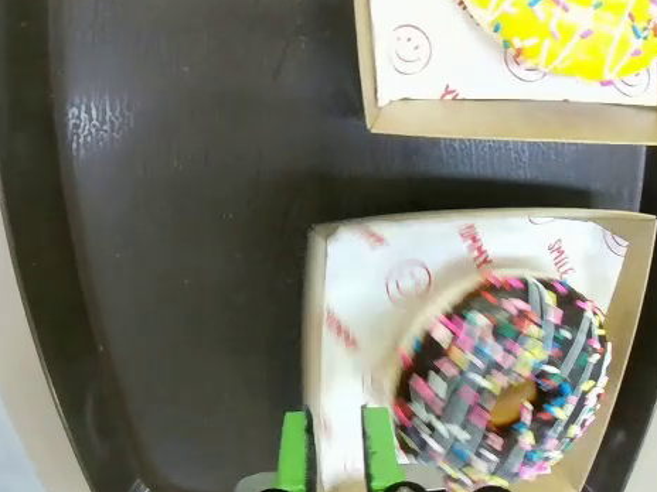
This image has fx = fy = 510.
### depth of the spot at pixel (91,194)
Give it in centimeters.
20.9

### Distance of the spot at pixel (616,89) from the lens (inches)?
6.7

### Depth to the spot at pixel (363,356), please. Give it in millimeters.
176

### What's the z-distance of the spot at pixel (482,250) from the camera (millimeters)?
171

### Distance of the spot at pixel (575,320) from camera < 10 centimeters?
no

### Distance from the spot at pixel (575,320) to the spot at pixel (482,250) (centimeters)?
4.4

